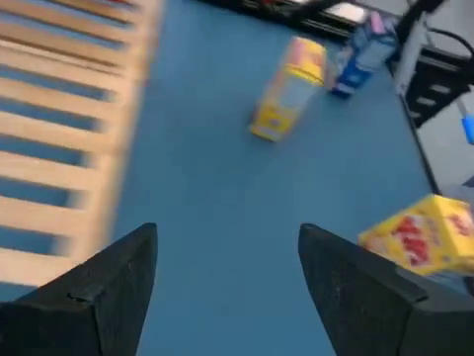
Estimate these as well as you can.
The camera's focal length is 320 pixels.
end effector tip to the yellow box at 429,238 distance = 12 inches
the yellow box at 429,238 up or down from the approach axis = down
